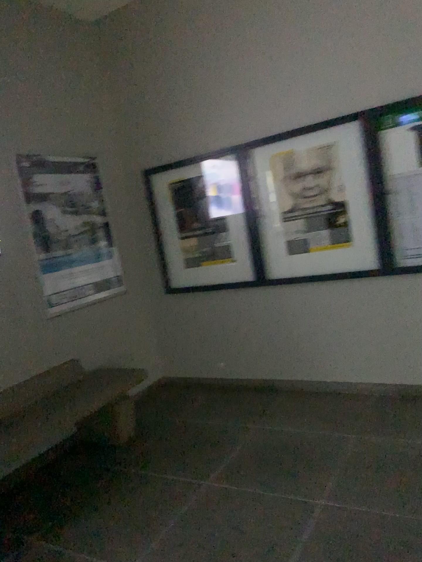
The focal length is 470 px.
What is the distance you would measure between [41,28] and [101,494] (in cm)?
336

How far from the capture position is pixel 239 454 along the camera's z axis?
2.90 metres

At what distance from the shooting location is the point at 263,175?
359cm

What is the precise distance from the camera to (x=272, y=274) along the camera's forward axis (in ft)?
12.2

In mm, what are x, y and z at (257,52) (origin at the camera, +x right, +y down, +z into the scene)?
(347, -1636, 3447)

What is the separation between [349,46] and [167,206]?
1.88 meters

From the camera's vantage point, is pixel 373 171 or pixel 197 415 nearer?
pixel 373 171

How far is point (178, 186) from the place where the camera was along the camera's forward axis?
13.2ft

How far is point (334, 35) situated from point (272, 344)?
232 cm

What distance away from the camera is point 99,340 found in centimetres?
387

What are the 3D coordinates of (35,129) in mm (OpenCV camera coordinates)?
(-1312, -1092, 3518)

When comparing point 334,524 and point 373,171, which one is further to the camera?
point 373,171

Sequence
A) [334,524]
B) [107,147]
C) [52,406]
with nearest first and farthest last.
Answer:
1. [334,524]
2. [52,406]
3. [107,147]

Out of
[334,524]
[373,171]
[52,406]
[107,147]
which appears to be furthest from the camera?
[107,147]

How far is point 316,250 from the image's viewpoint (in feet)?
11.5

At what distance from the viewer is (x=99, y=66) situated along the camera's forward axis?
4027 millimetres

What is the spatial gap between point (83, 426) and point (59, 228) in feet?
4.96

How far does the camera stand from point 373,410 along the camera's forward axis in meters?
3.17

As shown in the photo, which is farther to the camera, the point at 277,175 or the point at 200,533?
the point at 277,175

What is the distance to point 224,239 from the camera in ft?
12.8

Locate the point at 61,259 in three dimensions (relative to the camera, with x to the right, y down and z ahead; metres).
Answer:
(-1.14, -0.12, 3.60)

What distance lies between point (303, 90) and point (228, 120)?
627 millimetres

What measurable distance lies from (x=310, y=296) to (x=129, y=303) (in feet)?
5.20
